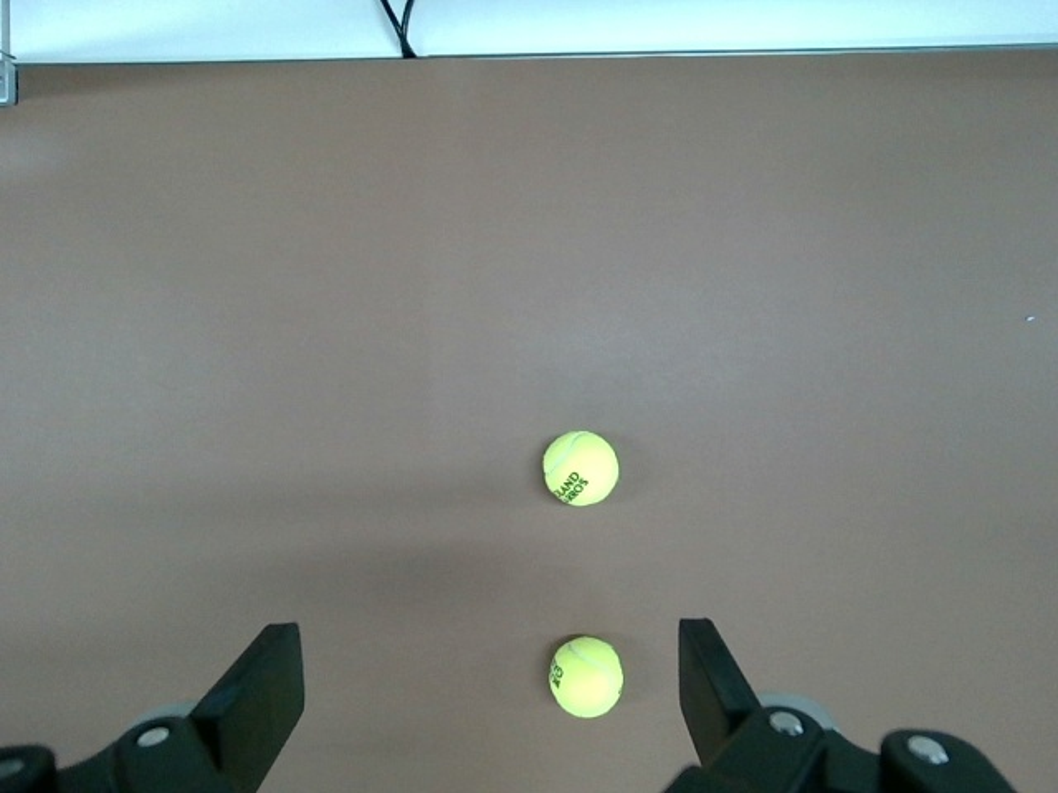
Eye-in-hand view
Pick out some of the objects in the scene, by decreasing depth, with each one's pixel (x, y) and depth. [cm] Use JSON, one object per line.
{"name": "yellow tennis ball", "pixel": [581, 468], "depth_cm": 56.0}
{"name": "yellow tennis ball", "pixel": [586, 676], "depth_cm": 55.6}

